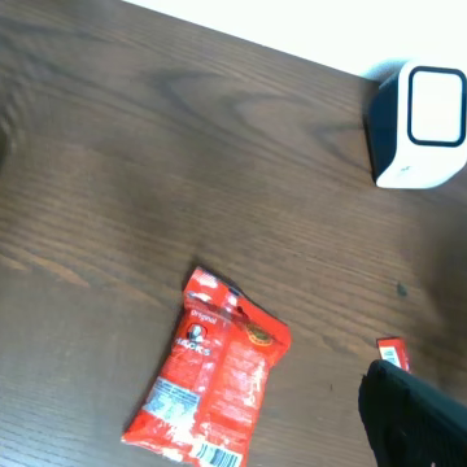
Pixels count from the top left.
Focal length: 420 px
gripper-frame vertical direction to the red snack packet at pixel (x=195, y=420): down
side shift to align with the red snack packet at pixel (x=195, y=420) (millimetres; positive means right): +18
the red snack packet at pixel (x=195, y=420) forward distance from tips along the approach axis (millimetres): 182
